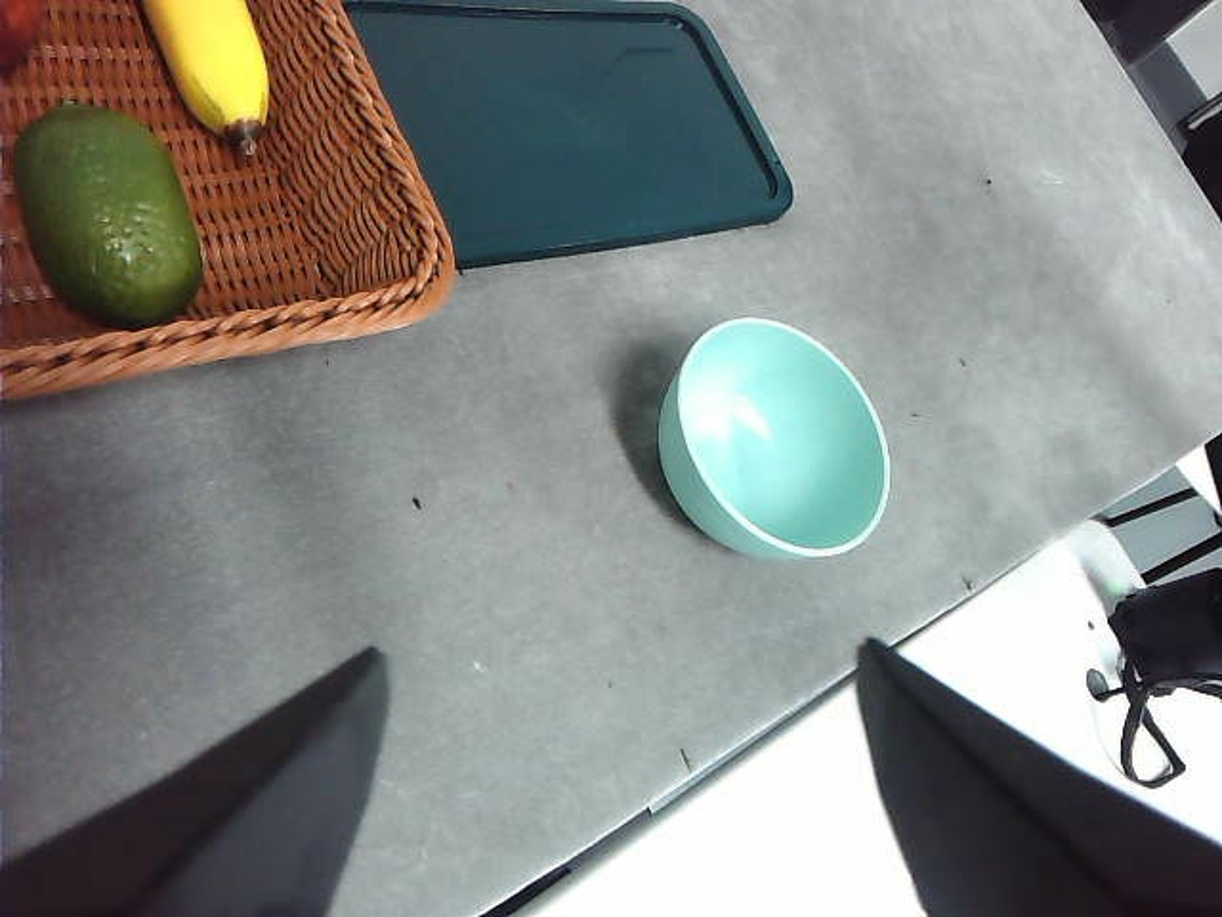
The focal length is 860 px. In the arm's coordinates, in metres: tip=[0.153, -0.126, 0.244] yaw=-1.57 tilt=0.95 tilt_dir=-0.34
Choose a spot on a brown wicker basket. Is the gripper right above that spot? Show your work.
Brown wicker basket: at (327, 251)
Going straight down, the gripper lands at: (350, 837)
Gap right in the picture ≈ -0.050 m
Gap up in the picture ≈ 0.224 m
Picture right, in the arm's axes = (cos(yaw), sin(yaw)) = (cos(-1.57), sin(-1.57)) = (0.001, -1.000)
Picture up, in the arm's axes = (-sin(yaw), cos(yaw)) = (1.000, 0.001)
Move = gap right × picture right + gap up × picture up = -0.050 × (0.001, -1.000) + 0.224 × (1.000, 0.001) = (0.224, 0.050) m
New position = tip + move = (0.153, -0.126) + (0.224, 0.050) = (0.377, -0.076) m
Distance to move = √(0.224² + 0.050²) = 0.230 m
Lined up (within 0.02 m)? 0.230 ≥ 0.02, so no
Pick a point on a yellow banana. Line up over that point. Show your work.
Yellow banana: at (212, 63)
Going straight down, the gripper lands at: (350, 837)
Gap right in the picture ≈ -0.106 m
Gap up in the picture ≈ 0.269 m
Picture right, in the arm's axes = (cos(yaw), sin(yaw)) = (cos(-1.57), sin(-1.57)) = (0.001, -1.000)
Picture up, in the arm's axes = (-sin(yaw), cos(yaw)) = (1.000, 0.001)
Move = gap right × picture right + gap up × picture up = -0.106 × (0.001, -1.000) + 0.269 × (1.000, 0.001) = (0.269, 0.106) m
New position = tip + move = (0.153, -0.126) + (0.269, 0.106) = (0.422, -0.020) m
Distance to move = √(0.269² + 0.106²) = 0.289 m
Lined up before the move (within 0.02 m)? 0.289 ≥ 0.02, so no
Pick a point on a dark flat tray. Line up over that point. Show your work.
Dark flat tray: at (556, 125)
Going straight down, the gripper lands at: (350, 837)
Gap right in the picture ≈ 0.052 m
Gap up in the picture ≈ 0.366 m
Picture right, in the arm's axes = (cos(yaw), sin(yaw)) = (cos(-1.57), sin(-1.57)) = (0.001, -1.000)
Picture up, in the arm's axes = (-sin(yaw), cos(yaw)) = (1.000, 0.001)
Move = gap right × picture right + gap up × picture up = 0.052 × (0.001, -1.000) + 0.366 × (1.000, 0.001) = (0.366, -0.052) m
New position = tip + move = (0.153, -0.126) + (0.366, -0.052) = (0.519, -0.178) m
Distance to move = √(0.366² + (-0.052)²) = 0.370 m
Lined up before the move (within 0.02 m)? 0.370 ≥ 0.02, so no
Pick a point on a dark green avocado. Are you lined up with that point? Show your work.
Dark green avocado: at (105, 213)
Going straight down, the gripper lands at: (350, 837)
Gap right in the picture ≈ -0.119 m
Gap up in the picture ≈ 0.176 m
Picture right, in the arm's axes = (cos(yaw), sin(yaw)) = (cos(-1.57), sin(-1.57)) = (0.001, -1.000)
Picture up, in the arm's axes = (-sin(yaw), cos(yaw)) = (1.000, 0.001)
Move = gap right × picture right + gap up × picture up = -0.119 × (0.001, -1.000) + 0.176 × (1.000, 0.001) = (0.176, 0.119) m
New position = tip + move = (0.153, -0.126) + (0.176, 0.119) = (0.329, -0.007) m
Distance to move = √(0.176² + 0.119²) = 0.212 m
Lined up (within 0.02 m)? 0.212 ≥ 0.02, so no
